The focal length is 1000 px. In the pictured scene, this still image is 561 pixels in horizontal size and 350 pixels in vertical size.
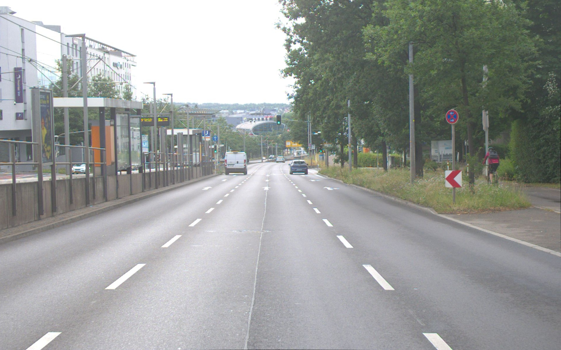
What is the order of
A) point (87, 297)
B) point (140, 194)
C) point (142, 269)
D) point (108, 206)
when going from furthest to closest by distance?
point (140, 194), point (108, 206), point (142, 269), point (87, 297)

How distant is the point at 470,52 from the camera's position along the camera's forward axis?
3092 cm

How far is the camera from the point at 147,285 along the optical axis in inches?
487

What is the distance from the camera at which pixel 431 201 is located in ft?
104

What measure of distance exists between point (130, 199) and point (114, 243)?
51.8ft

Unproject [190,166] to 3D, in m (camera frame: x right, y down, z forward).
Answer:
(-5.37, -0.31, 61.35)

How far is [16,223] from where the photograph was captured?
21.1 meters

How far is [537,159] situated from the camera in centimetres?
4689

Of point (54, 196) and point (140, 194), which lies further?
point (140, 194)

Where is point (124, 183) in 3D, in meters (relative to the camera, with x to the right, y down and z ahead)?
(-5.52, 0.45, 35.85)

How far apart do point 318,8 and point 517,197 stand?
12.2 meters

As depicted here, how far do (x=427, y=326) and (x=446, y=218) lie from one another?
57.5 feet

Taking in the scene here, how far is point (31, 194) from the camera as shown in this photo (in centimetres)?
2250

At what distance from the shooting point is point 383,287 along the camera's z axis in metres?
12.2

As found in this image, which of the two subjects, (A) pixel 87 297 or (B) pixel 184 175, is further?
(B) pixel 184 175

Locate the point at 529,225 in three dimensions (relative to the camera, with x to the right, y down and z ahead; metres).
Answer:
(5.90, 1.26, 23.54)

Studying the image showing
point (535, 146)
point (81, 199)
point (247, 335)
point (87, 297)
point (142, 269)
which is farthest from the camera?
point (535, 146)

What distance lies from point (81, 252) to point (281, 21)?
27091mm

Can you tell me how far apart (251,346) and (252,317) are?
4.67 ft

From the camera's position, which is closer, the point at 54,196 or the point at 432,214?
the point at 54,196

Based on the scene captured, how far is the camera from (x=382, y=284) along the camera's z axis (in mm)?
12539

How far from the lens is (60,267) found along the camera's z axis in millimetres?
14288

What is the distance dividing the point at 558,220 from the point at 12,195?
44.2ft
